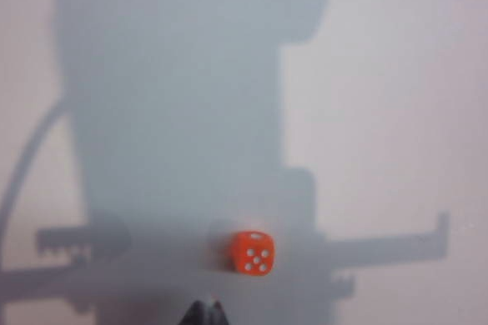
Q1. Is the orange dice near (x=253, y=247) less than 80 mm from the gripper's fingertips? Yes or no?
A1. yes

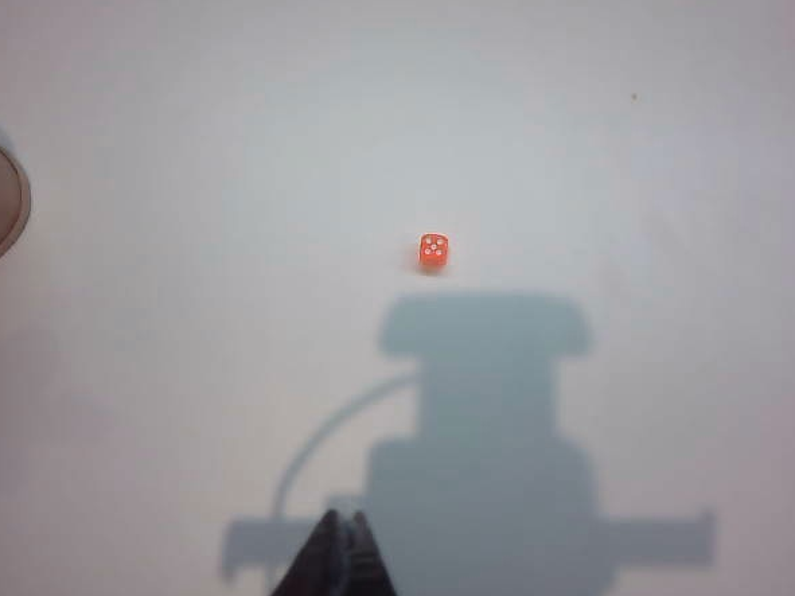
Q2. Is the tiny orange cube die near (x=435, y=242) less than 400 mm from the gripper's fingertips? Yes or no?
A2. yes

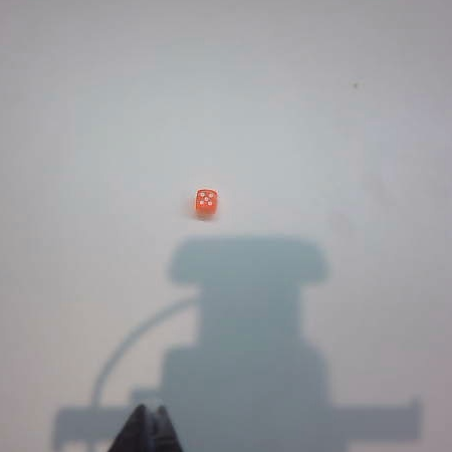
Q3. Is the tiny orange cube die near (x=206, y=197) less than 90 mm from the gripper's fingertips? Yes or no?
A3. no

